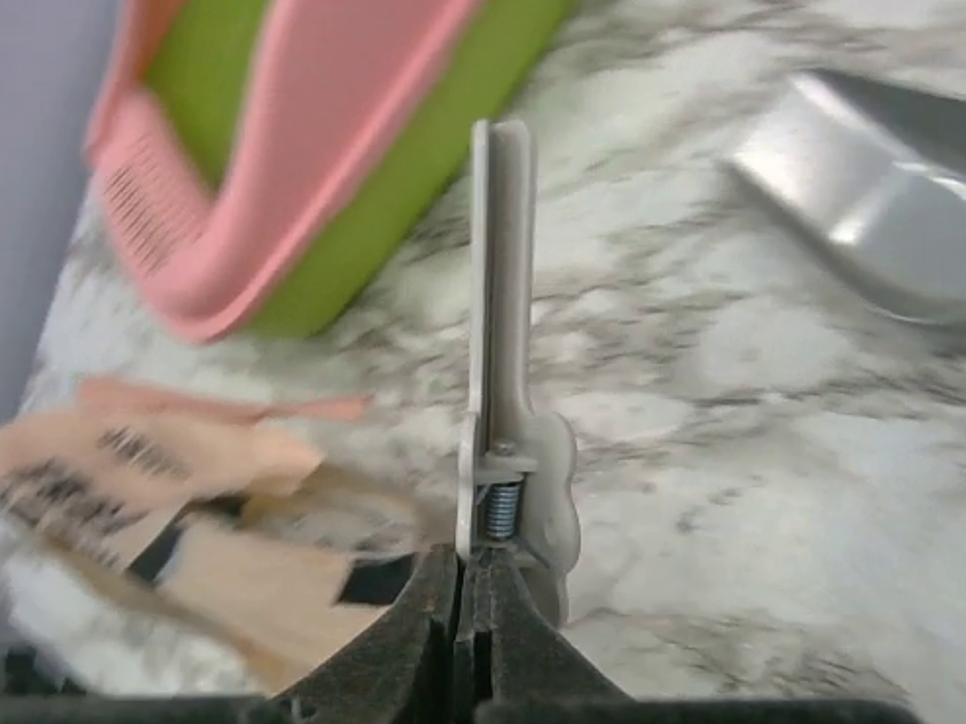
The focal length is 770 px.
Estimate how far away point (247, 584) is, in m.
0.26
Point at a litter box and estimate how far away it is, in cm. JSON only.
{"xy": [276, 130], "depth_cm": 38.1}
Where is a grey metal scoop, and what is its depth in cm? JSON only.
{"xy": [937, 202], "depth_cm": 30.9}
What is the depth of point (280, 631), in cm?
25.4
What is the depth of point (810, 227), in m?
0.33
